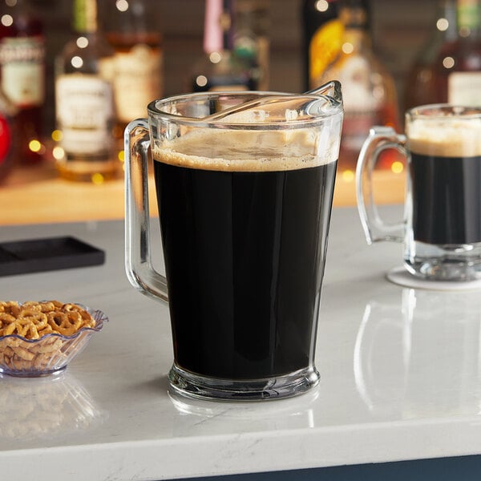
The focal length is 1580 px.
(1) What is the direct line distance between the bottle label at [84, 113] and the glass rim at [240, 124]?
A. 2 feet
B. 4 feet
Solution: B
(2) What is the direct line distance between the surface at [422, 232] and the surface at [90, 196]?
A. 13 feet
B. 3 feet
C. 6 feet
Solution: B
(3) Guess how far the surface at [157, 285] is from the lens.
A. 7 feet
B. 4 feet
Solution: B
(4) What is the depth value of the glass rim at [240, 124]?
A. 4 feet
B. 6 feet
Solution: A
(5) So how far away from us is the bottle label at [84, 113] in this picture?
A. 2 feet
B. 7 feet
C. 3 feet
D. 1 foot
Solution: B
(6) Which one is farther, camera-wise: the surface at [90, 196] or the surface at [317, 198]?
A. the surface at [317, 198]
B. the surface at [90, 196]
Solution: B
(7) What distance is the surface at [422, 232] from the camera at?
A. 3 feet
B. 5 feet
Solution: B
